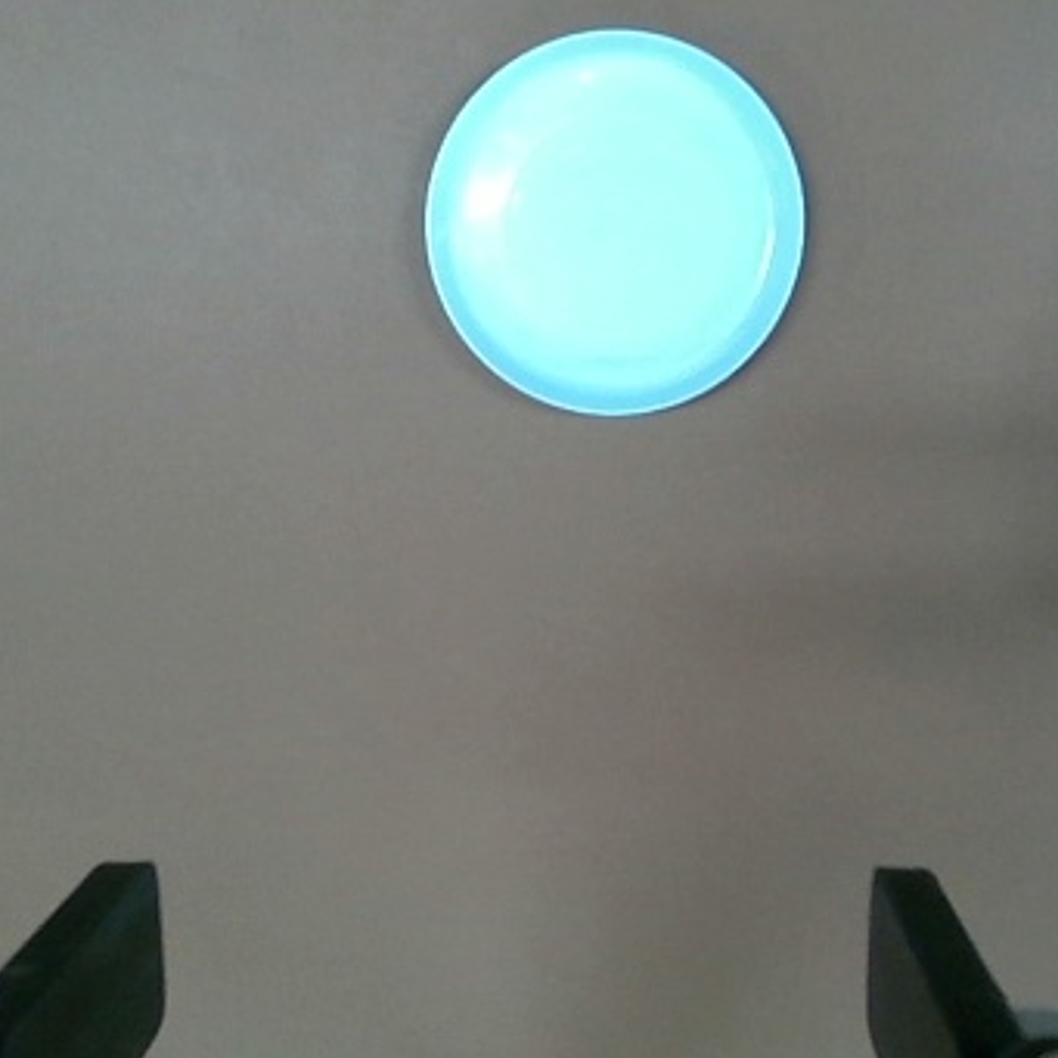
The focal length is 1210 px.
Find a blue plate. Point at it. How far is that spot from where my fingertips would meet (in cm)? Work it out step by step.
Where the fingertips would meet: pixel (514, 936), depth ≈ 16.4 cm
Blue plate: pixel (618, 181), depth ≈ 59.3 cm
Ahead = object depth − fingertip depth = 59.3 − 16.4 = 42.9 cm
Right of the fingertips ≈ 2.5 cm
Down from the fingertips ≈ -21.0 cm
Total distance = √(ahead² + right² + down²) = √(42.9² + 2.5² + (-21.0)²) = 47.8 cm
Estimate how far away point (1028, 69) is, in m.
0.588
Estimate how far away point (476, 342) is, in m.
0.600
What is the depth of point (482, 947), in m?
0.671
